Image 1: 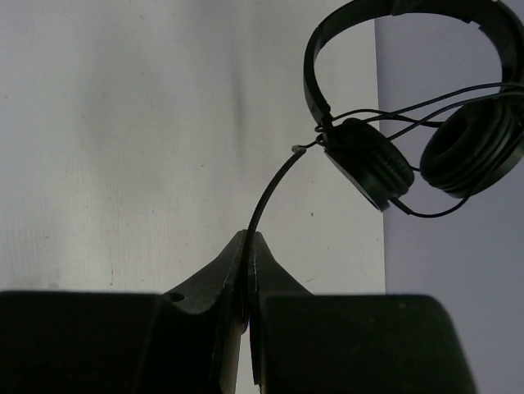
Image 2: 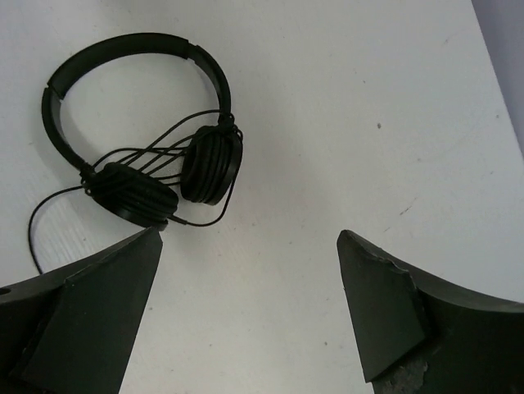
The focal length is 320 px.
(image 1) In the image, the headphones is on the right.
